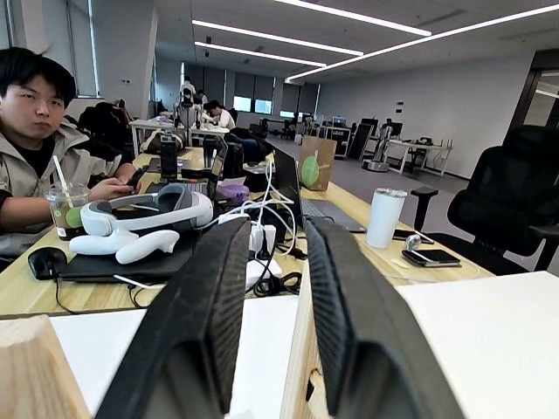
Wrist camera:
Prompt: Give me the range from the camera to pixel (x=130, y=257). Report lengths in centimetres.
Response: 56.0

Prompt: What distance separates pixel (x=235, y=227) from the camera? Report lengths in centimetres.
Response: 8.5

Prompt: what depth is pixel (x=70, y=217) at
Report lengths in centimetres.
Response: 68.0

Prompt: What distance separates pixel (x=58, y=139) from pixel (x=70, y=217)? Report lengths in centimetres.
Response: 44.8

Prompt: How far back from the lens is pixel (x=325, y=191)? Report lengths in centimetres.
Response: 143.0

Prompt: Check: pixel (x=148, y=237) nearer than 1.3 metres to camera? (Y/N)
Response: Y

